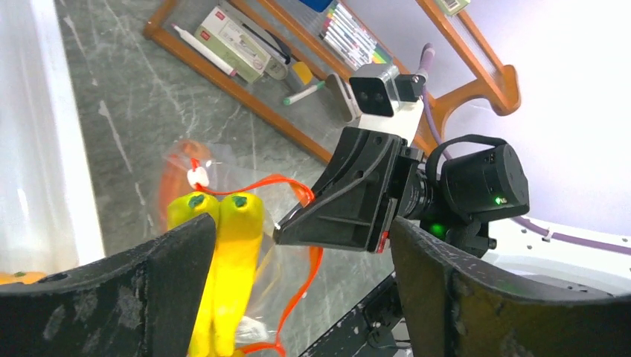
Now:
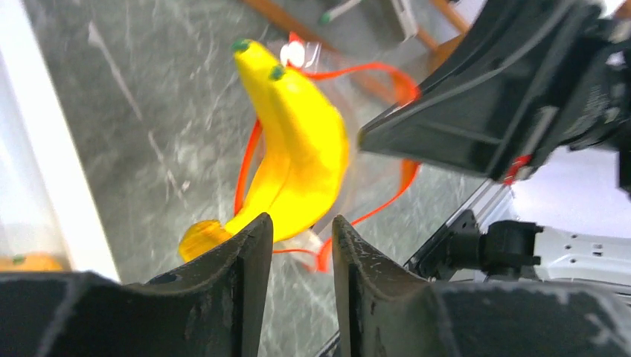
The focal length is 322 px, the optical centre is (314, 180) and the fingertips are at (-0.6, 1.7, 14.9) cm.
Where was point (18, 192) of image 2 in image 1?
[25, 223]
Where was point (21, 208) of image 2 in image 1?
[24, 237]
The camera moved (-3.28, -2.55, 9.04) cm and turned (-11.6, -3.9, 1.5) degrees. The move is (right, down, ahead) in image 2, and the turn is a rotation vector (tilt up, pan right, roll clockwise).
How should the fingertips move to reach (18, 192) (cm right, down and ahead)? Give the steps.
Match in image 1: (25, 223)
Lens distortion: small
Without the rotation = (25, 223) rotated by (11.6, 3.9, -1.5) degrees = (65, 164)
Disparity in x = 65 - 18 = 47 px
Pixels from centre = 65 - 314 = -249 px
Depth = (focal length · move right - pixels from centre · move ahead) / disparity = (322 · (-3.28) - (-249) · 9.04) / 47 = (-1056.16 - (-2250.96)) / 47 = 1194.8 / 47 = 25.4 cm
Right of the camera ≈ -23.7 cm
Down from the camera ≈ 0.9 cm
Offset = (right, down, depth) - fingertips = (-23.7, 0.9, 25.4) - (-0.6, 1.7, 14.9) = (-23.1, -0.8, 10.5) cm
Would closing now pinch that exact spot? no
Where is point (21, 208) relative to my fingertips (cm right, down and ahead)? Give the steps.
Match in image 1: (24, 237)
Lens distortion: small
Without the rotation = (24, 237) rotated by (11.6, 3.9, -1.5) degrees = (66, 177)
Disparity in x = 66 - 21 = 45 px
Pixels from centre = 66 - 314 = -248 px
Depth = (focal length · move right - pixels from centre · move ahead) / disparity = (322 · (-3.28) - (-248) · 9.04) / 45 = (-1056.16 - (-2241.92)) / 45 = 1185.76 / 45 = 26.4 cm
Right of the camera ≈ -24.4 cm
Down from the camera ≈ 2.3 cm
Offset = (right, down, depth) - fingertips = (-24.4, 2.3, 26.4) - (-0.6, 1.7, 14.9) = (-23.8, 0.6, 11.5) cm
Would closing now pinch that exact spot? no
